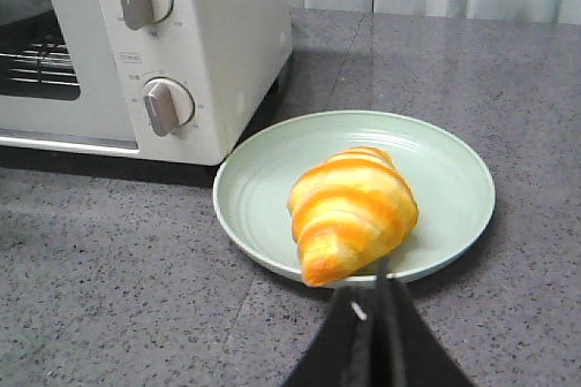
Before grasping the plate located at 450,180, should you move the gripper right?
Yes.
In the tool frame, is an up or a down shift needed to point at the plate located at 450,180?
Move the gripper down.
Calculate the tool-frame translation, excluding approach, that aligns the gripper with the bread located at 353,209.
It's 0.9 centimetres left and 6.3 centimetres down.
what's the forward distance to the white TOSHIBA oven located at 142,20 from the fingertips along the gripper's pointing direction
25.2 centimetres forward.
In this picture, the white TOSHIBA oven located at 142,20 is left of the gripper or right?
Left, that's it.
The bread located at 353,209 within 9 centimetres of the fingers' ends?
No.
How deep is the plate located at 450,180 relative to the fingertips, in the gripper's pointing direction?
Estimated 30.5 centimetres.
